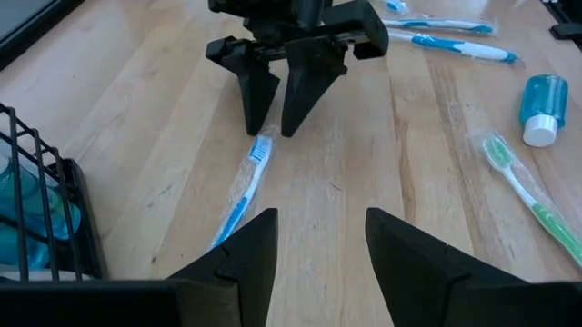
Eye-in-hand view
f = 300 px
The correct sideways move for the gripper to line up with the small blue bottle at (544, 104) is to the right.
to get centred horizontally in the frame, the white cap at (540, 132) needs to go left.
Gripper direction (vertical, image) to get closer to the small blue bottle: up.
